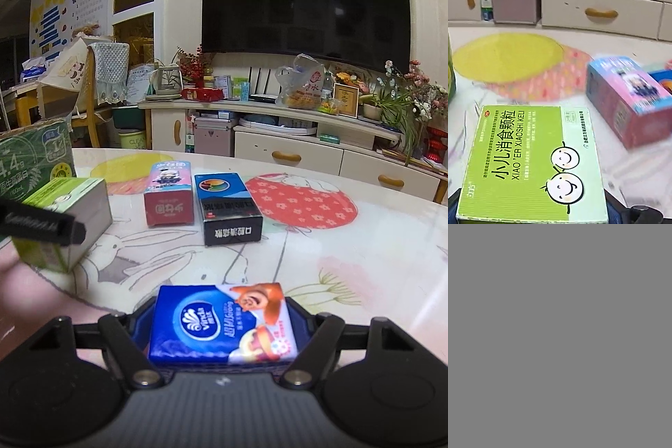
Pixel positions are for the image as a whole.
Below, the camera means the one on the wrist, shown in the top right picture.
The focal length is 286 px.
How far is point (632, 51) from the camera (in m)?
0.333
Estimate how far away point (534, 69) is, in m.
0.303
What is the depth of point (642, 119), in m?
0.190
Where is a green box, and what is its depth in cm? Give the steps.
Location: (533, 166)
Opposite edges: (463, 182), (602, 186)
Size in the image = √((602 − 463)² + (186 − 182)²) = 139 px
Physical size ≈ 5.9 cm
Depth = focal length × physical size ÷ size in the image = 286 × 5.9 ÷ 139 = 12.1 cm
